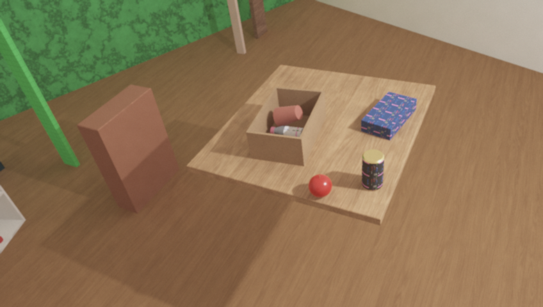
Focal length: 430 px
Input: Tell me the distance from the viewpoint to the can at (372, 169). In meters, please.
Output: 1.29 m.
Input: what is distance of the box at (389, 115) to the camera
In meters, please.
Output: 1.56 m.
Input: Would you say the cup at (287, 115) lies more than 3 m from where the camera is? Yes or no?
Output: No.
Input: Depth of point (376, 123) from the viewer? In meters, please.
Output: 1.53 m.
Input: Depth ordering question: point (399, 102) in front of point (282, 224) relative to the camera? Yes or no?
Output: Yes.
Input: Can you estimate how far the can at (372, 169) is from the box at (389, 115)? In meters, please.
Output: 0.35 m.
